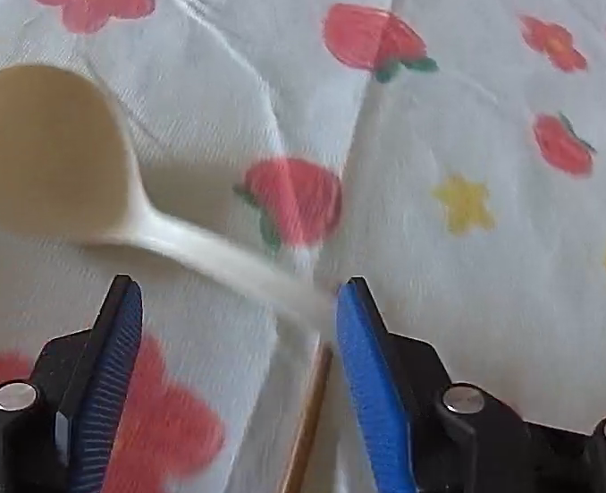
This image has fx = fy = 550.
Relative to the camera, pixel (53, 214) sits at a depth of 14.6 centimetres.
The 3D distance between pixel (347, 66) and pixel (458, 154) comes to 5.8 centimetres.
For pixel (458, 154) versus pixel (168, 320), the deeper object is pixel (458, 154).
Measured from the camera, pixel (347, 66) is 21.8 centimetres away.
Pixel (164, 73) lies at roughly 19.3 centimetres from the camera.
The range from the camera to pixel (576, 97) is 25.0 centimetres.
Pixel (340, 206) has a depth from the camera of 18.4 centimetres.
